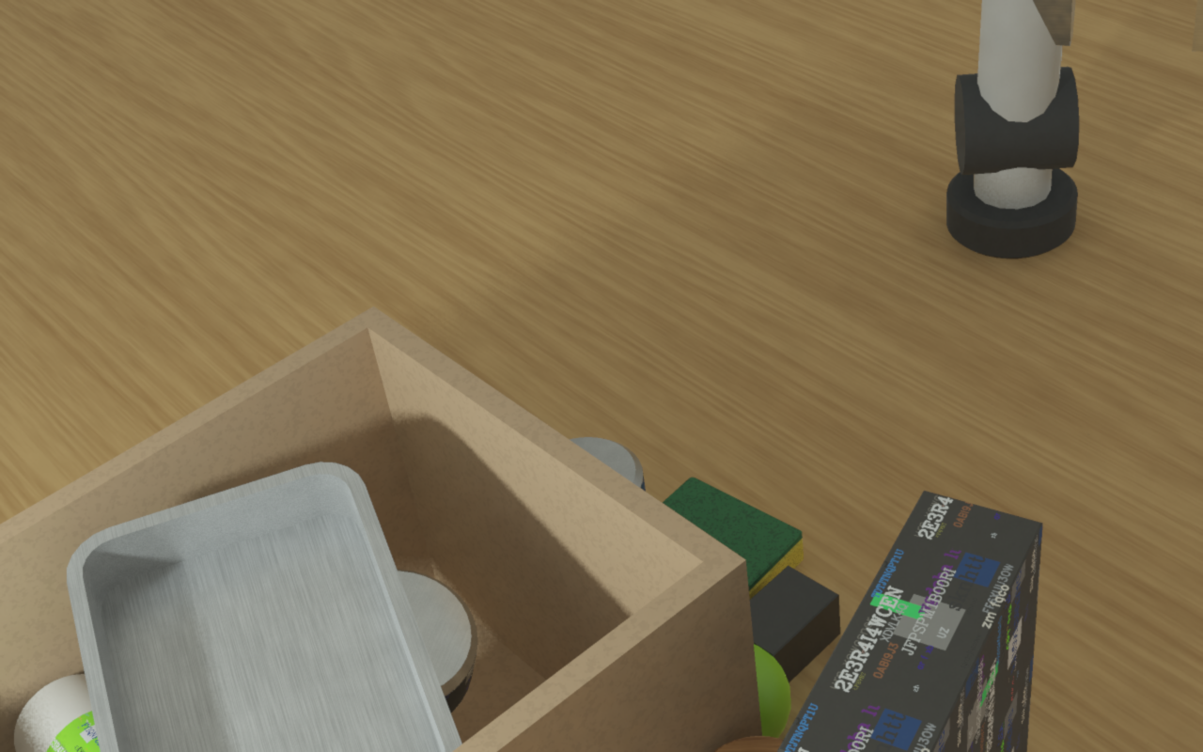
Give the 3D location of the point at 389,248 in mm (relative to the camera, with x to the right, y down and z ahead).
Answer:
(-179, -108, 1376)

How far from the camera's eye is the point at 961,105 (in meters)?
1.216

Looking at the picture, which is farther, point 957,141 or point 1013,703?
point 957,141

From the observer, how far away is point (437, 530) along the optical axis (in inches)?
39.48

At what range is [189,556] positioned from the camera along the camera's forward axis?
2.796ft

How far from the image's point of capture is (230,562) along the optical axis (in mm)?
851

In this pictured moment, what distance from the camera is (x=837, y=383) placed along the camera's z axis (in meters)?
1.172

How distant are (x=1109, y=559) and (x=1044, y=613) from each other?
0.203 ft

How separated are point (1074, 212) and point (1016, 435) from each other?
0.241m

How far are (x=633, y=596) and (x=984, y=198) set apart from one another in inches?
22.48

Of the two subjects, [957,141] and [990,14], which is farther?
[957,141]

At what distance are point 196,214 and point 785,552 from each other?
695 millimetres

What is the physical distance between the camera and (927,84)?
1476 millimetres

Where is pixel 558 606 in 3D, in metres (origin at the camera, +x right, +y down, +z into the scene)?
(-0.024, 0.129, 0.913)

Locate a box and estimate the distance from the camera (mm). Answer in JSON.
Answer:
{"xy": [794, 619], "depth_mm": 958}

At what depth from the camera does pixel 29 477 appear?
3.943ft

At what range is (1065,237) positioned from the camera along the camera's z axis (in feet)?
4.132

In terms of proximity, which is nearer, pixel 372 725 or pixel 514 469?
pixel 372 725
